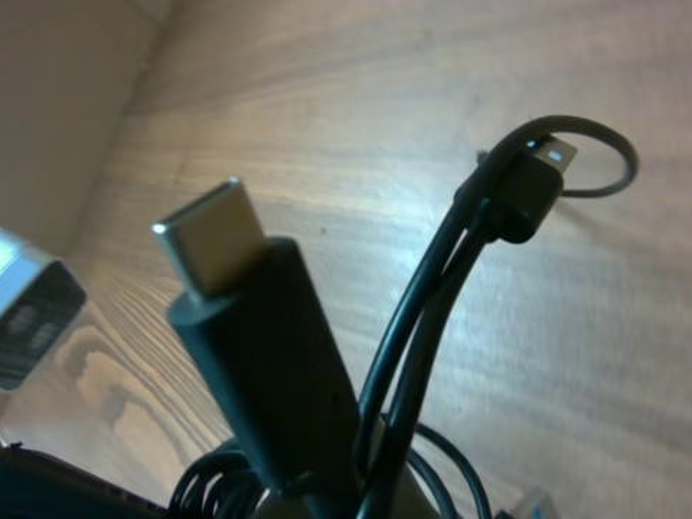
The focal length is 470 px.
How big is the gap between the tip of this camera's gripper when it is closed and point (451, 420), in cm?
18.9

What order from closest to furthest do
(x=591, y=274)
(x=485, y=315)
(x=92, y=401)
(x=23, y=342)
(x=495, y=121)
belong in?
(x=23, y=342)
(x=591, y=274)
(x=485, y=315)
(x=495, y=121)
(x=92, y=401)

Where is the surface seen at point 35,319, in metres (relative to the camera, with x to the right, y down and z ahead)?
(-0.104, 0.020, 0.156)

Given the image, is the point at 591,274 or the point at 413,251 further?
the point at 413,251

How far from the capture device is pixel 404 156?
1.140 ft

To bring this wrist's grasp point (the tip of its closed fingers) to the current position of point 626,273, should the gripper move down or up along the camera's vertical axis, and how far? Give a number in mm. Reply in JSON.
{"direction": "up", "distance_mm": 28}

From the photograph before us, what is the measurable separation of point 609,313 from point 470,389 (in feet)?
0.273

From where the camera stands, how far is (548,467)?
0.746ft

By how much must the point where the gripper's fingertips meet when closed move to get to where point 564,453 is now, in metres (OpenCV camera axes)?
(0.106, 0.060, 0.130)

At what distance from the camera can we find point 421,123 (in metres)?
0.347

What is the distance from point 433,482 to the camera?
25.3cm

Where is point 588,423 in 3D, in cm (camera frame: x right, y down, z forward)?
(11.7, 7.9, 22.3)

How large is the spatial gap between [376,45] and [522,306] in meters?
0.268

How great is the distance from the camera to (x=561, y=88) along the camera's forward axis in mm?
284

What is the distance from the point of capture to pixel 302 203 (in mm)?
404

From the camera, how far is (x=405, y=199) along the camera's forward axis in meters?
0.334

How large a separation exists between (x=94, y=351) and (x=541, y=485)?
20.64 inches

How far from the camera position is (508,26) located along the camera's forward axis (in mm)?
323

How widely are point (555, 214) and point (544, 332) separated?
0.068 metres

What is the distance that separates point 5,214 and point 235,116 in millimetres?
389

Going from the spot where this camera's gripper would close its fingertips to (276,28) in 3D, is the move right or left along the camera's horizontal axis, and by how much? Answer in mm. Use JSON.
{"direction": "left", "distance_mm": 79}

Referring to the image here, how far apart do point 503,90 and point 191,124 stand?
412 millimetres

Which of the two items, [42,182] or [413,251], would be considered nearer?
[413,251]

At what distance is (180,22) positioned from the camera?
0.718 m

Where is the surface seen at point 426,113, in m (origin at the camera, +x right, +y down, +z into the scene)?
(0.060, -0.109, 0.347)

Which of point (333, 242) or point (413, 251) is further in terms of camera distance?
point (333, 242)

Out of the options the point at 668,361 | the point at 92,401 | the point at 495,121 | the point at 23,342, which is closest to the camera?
the point at 23,342
